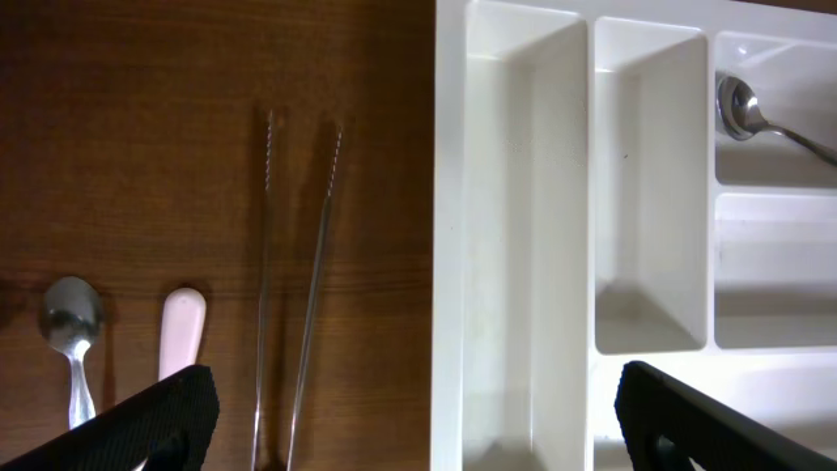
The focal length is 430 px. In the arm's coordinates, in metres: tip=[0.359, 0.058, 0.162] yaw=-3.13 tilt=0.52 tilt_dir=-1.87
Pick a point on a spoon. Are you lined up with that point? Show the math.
Spoon: pixel (746, 123)
Spot straight below the gripper: (369, 302)
Error right in the image ~ 0.261 m
Error up in the image ~ 0.125 m
Image right, in the arm's axes = (cos(yaw), sin(yaw)) = (cos(-3.13), sin(-3.13)) = (-1.000, -0.012)
Image up, in the arm's axes = (-sin(yaw), cos(yaw)) = (0.012, -1.000)
Move = error right * image right + error up * image up = 0.261 * (-1.000, -0.012) + 0.125 * (0.012, -1.000) = (-0.260, -0.128) m
Target = tip + move = (0.359, 0.058) + (-0.260, -0.128) = (0.099, -0.070) m
Length of the move = sqrt((-0.260)**2 + (-0.128)**2) = 0.290 m
Lined up (within 0.02 m)? 0.290 >= 0.02, so no
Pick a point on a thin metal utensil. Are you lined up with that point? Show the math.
Thin metal utensil: pixel (327, 202)
Spot straight below the gripper: (369, 302)
Error right in the image ~ -0.026 m
Error up in the image ~ 0.061 m
Image right, in the arm's axes = (cos(yaw), sin(yaw)) = (cos(-3.13), sin(-3.13)) = (-1.000, -0.012)
Image up, in the arm's axes = (-sin(yaw), cos(yaw)) = (0.012, -1.000)
Move = error right * image right + error up * image up = -0.026 * (-1.000, -0.012) + 0.061 * (0.012, -1.000) = (0.027, -0.061) m
Target = tip + move = (0.359, 0.058) + (0.027, -0.061) = (0.386, -0.003) m
Length of the move = sqrt(0.027**2 + (-0.061)**2) = 0.067 m
Lined up (within 0.02 m)? 0.067 >= 0.02, so no
